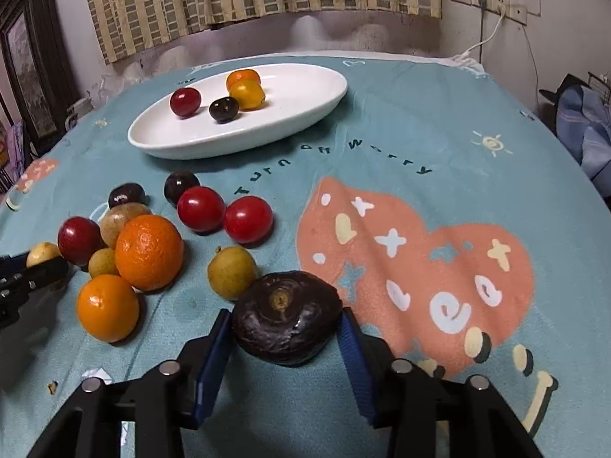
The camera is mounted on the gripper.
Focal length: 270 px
Question: If the big round orange at pixel <149, 243> tows the dark wrinkled fruit at pixel <285, 317> behind it, which way is the pair heading in the image, left or right?
Answer: left

Question: If the big round orange at pixel <149, 243> gets towed away from the middle of the image, which side goes last, right or left?
Answer: right

